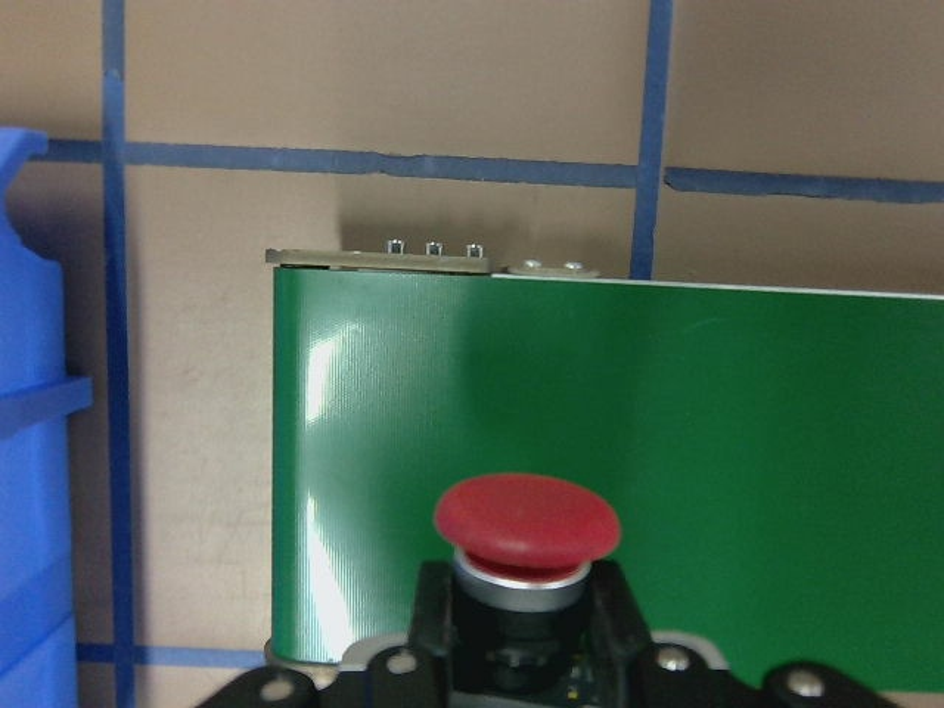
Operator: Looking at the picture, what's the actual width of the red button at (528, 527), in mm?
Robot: 41 millimeters
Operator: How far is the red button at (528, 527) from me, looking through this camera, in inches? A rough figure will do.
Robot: 6 inches
